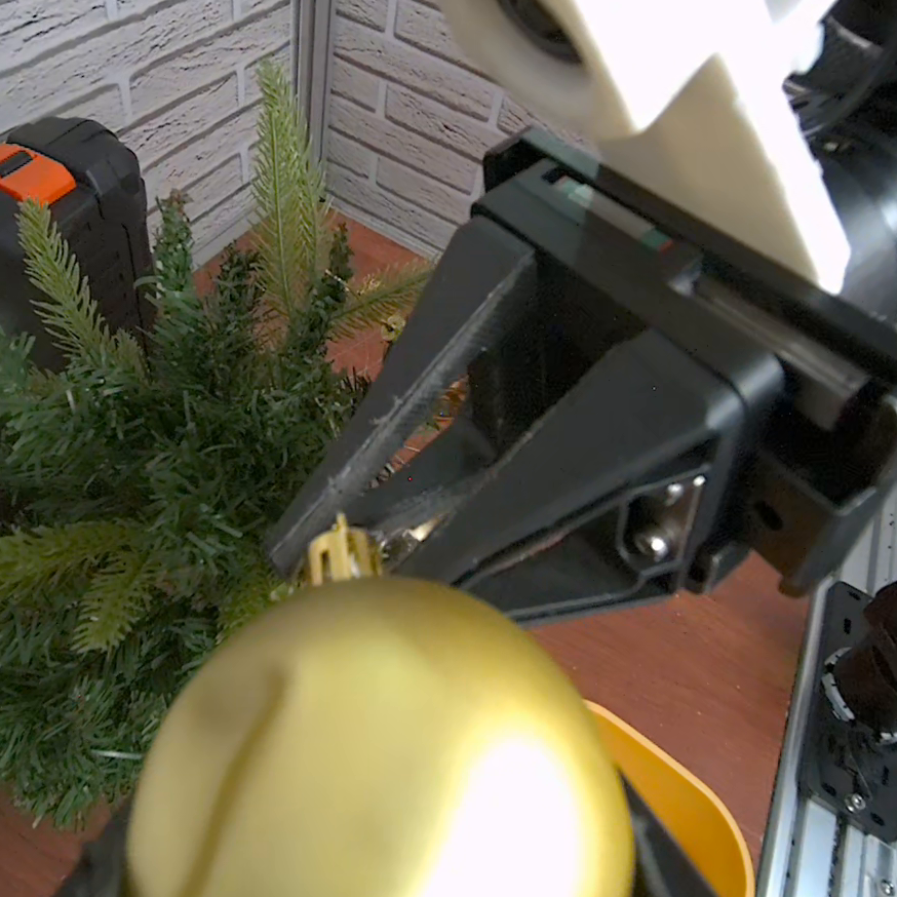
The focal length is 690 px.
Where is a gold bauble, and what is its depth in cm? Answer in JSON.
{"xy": [383, 832], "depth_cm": 6.5}
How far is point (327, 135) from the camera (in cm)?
93.4
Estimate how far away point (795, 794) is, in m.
0.533
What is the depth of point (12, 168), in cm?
41.1
